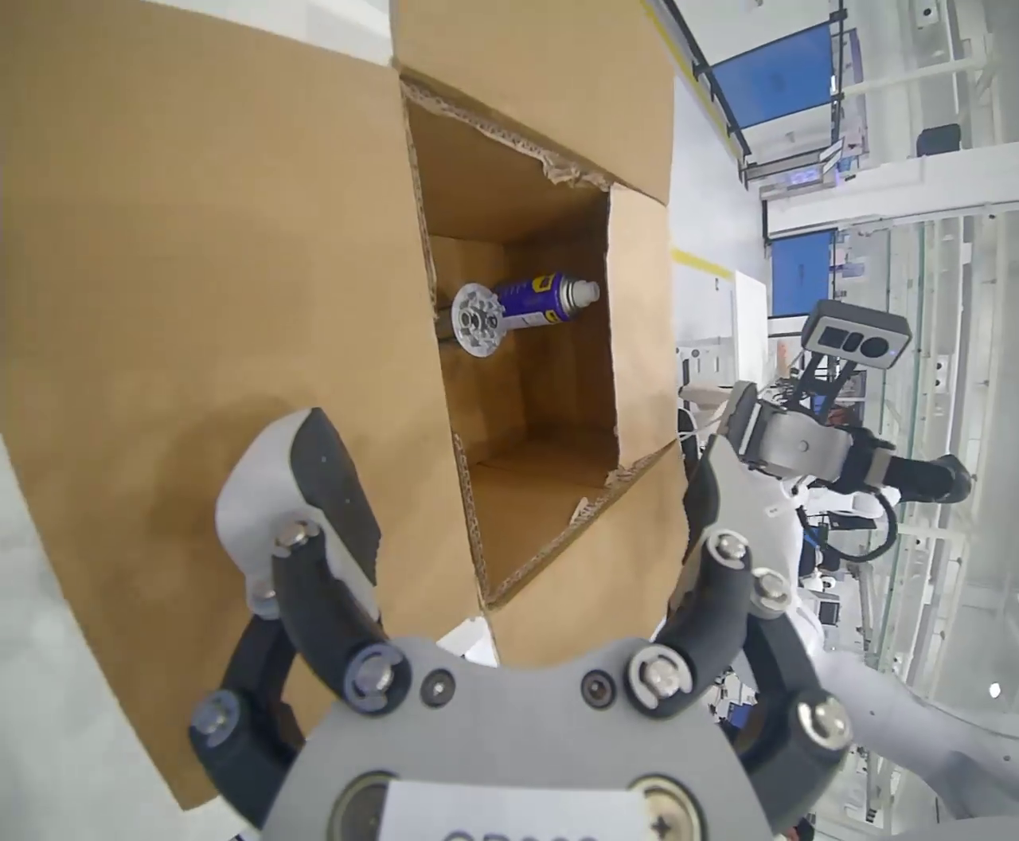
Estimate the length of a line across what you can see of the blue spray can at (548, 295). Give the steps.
Real size: about 4.4 cm
Edge pixels: (543, 274), (555, 323)
Size in pixels = sqrt((555 - 543)^2 + (323 - 274)^2) = 50 px
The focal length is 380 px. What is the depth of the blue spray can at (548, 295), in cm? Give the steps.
Depth = focal length * real size / size in pixels = 380 * 4.4 / 50 = 33.4 cm
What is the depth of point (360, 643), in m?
0.064
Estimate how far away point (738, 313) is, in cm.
143.3
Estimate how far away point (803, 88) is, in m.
3.136
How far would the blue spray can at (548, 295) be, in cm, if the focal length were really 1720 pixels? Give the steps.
Depth = focal length * real size / size in pixels = 1720 * 4.4 / 50 = 151.4 cm
